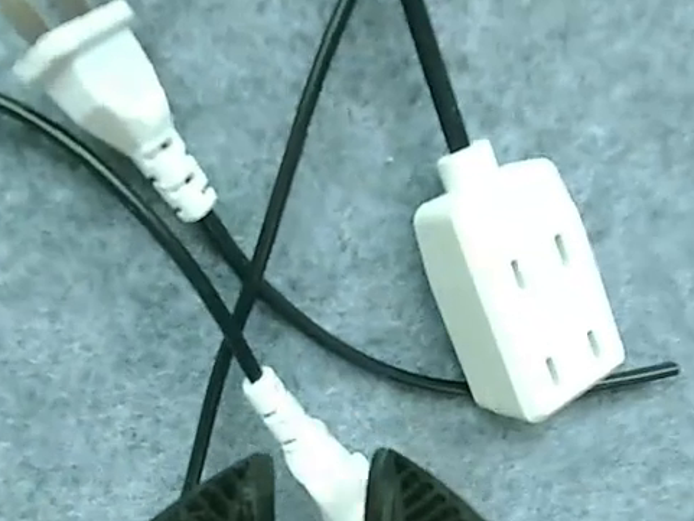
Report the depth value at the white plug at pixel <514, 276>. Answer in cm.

About 13.4 cm

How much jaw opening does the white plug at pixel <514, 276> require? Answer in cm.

About 3.4 cm

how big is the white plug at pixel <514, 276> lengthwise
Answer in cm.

About 5.9 cm

